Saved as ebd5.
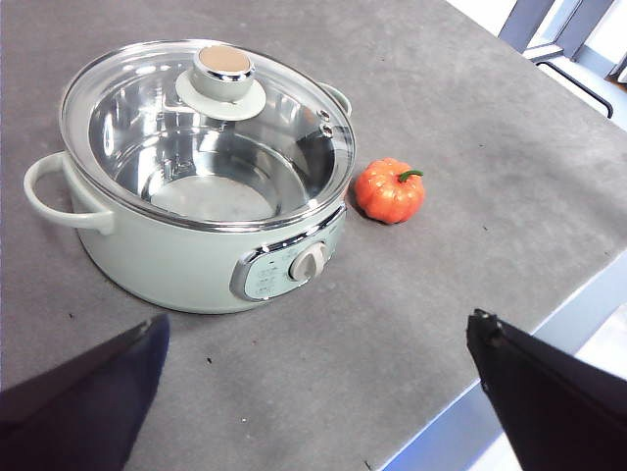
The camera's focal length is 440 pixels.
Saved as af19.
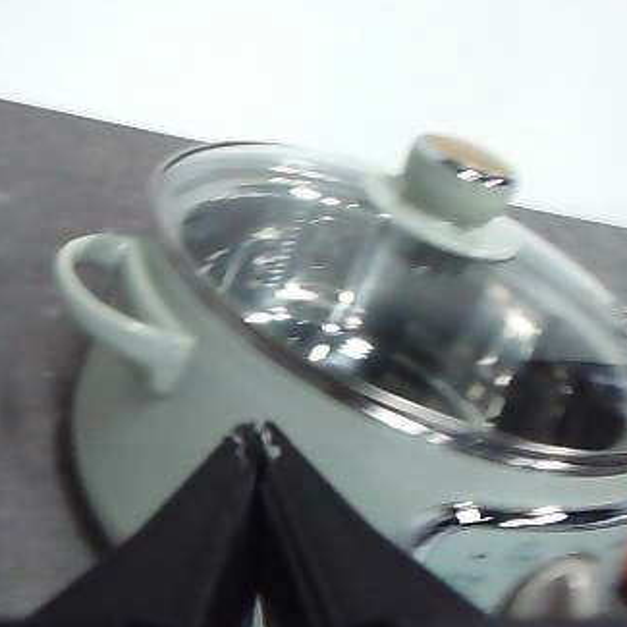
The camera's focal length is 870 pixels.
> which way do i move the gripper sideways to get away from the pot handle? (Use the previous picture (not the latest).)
right
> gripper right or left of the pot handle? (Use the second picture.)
right
